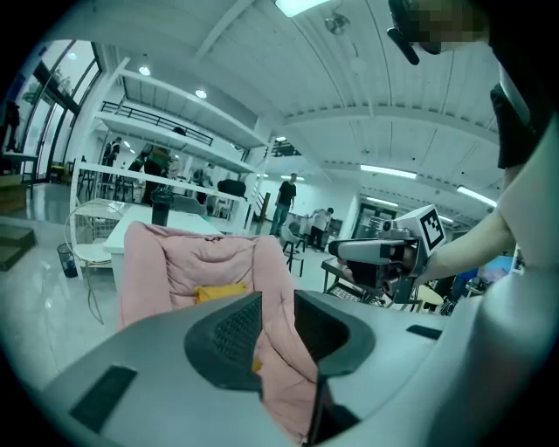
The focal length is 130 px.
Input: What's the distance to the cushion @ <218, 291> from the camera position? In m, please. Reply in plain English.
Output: That's 0.41 m.
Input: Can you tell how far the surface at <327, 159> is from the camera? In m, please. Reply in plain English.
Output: Roughly 3.63 m from the viewpoint.
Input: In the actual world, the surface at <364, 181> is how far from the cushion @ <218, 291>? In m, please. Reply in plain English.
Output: Best guess: 5.25 m.
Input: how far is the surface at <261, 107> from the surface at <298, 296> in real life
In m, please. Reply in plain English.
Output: Looks like 2.87 m.
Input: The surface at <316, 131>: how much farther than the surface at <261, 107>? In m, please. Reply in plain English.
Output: 0.56 m, approximately.
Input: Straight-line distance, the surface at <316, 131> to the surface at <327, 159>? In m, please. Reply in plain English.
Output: Approximately 1.31 m.
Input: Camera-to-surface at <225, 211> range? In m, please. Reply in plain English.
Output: Its depth is about 3.99 m.
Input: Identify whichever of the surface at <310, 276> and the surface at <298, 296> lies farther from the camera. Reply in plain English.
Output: The surface at <310, 276>, it's more distant.
